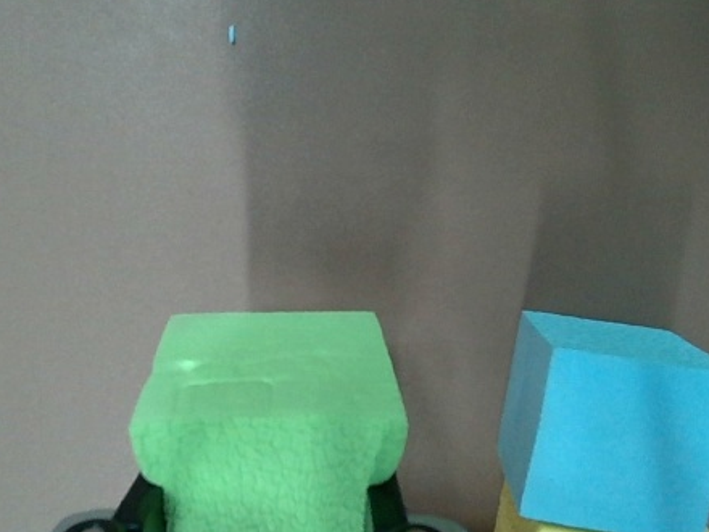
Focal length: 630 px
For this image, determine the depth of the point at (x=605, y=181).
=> 25.2 cm.
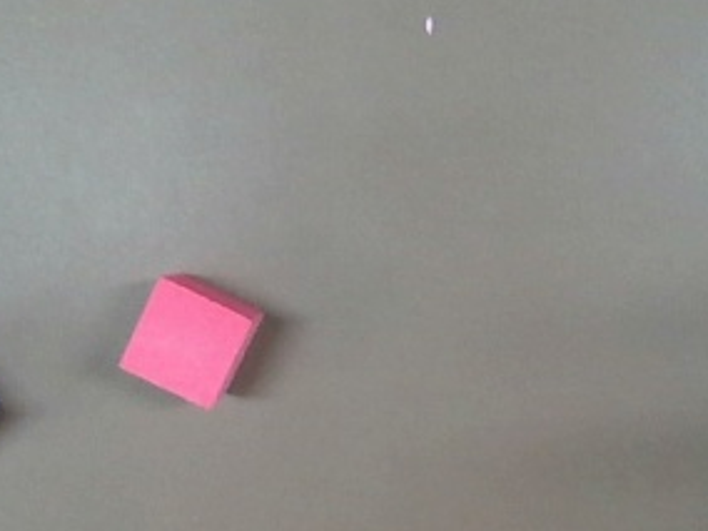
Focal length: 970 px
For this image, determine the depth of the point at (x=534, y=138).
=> 61.4 cm.
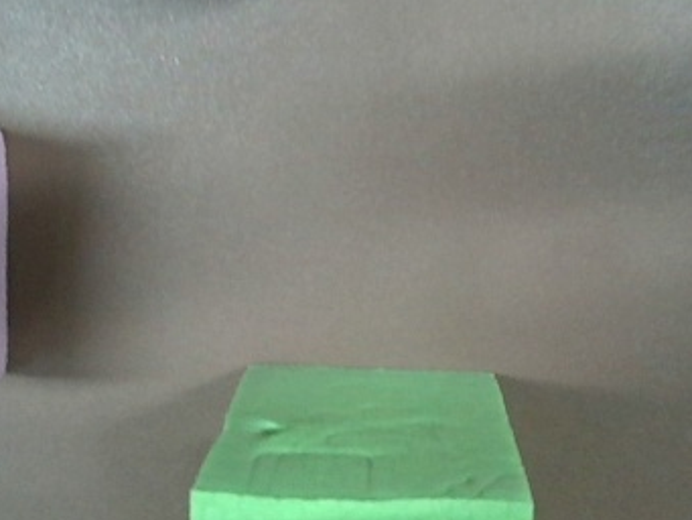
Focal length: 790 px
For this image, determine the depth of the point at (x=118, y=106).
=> 18.4 cm.
